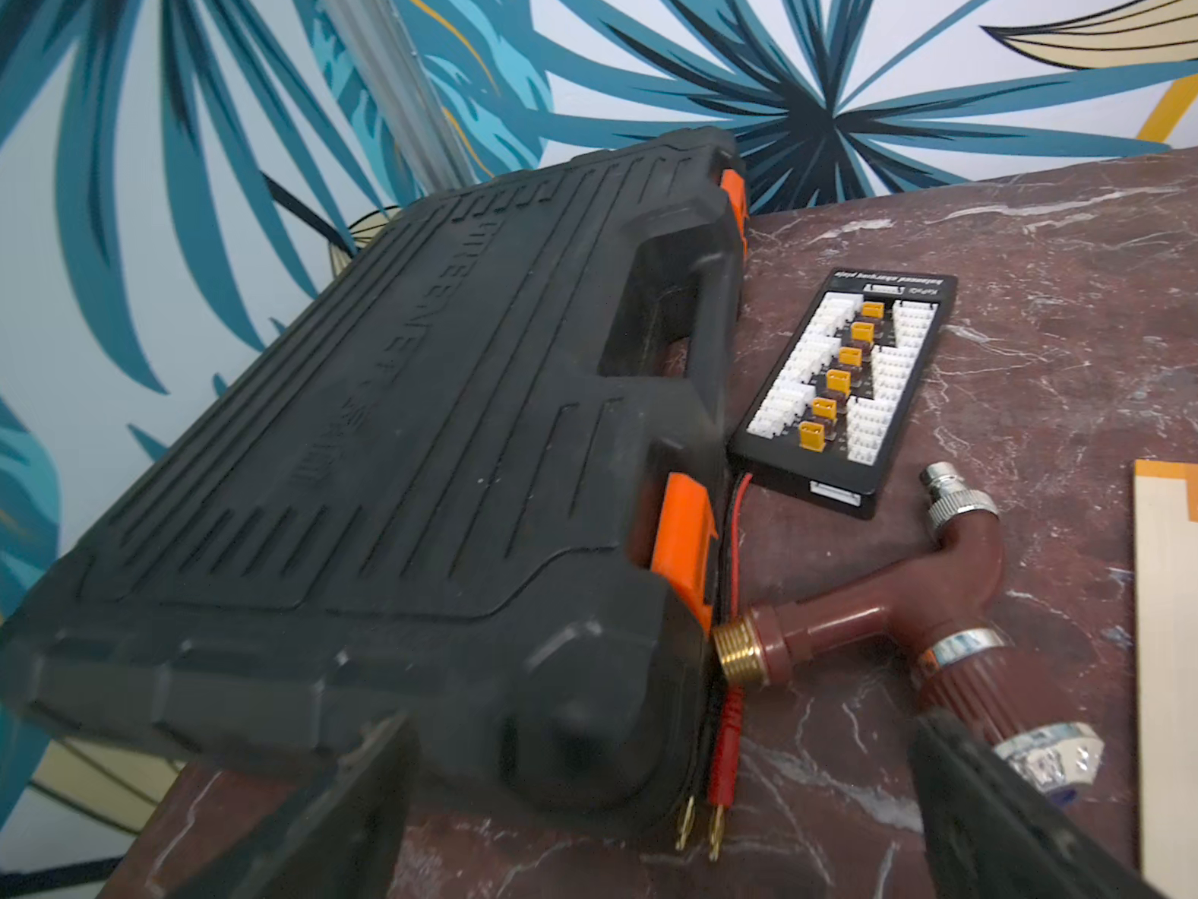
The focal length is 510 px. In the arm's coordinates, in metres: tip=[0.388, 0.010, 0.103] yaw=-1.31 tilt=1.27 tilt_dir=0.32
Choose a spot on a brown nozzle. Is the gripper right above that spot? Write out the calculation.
Brown nozzle: pixel (918, 603)
Going straight down, the gripper lands at: (726, 835)
Offset right in the image ≈ 0.069 m
Offset up in the image ≈ 0.050 m
Image right, in the arm's axes = (cos(yaw), sin(yaw)) = (cos(-1.31), sin(-1.31)) = (0.258, -0.966)
Image up, in the arm's axes = (-sin(yaw), cos(yaw)) = (0.966, 0.258)
Move = offset right * image right + offset up * image up = 0.069 * (0.258, -0.966) + 0.050 * (0.966, 0.258) = (0.066, -0.054) m
Target = tip + move = (0.388, 0.010) + (0.066, -0.054) = (0.454, -0.044) m
Distance to move = sqrt(0.066^2 + (-0.054)^2) = 0.085 m
Lined up (within 0.02 m)? 0.085 >= 0.02, so no
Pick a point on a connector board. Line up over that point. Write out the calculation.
Connector board: pixel (817, 435)
Going straight down, the gripper lands at: (726, 835)
Offset right in the image ≈ 0.055 m
Offset up in the image ≈ 0.128 m
Image right, in the arm's axes = (cos(yaw), sin(yaw)) = (cos(-1.31), sin(-1.31)) = (0.258, -0.966)
Image up, in the arm's axes = (-sin(yaw), cos(yaw)) = (0.966, 0.258)
Move = offset right * image right + offset up * image up = 0.055 * (0.258, -0.966) + 0.128 * (0.966, 0.258) = (0.138, -0.020) m
Target = tip + move = (0.388, 0.010) + (0.138, -0.020) = (0.526, -0.010) m
Distance to move = sqrt(0.138^2 + (-0.020)^2) = 0.139 m
Lined up already (within 0.02 m)? 0.139 >= 0.02, so no
